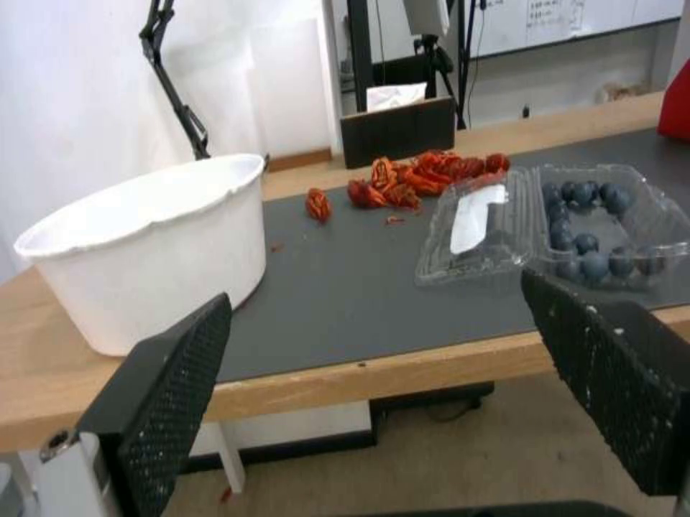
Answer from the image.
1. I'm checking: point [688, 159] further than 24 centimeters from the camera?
Yep
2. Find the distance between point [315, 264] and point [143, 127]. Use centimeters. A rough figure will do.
68 centimeters
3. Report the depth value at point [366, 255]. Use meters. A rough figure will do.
0.39 meters
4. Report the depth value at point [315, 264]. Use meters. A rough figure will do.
0.39 meters
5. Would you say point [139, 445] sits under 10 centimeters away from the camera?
Yep
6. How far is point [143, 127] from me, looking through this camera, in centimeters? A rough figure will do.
84 centimeters
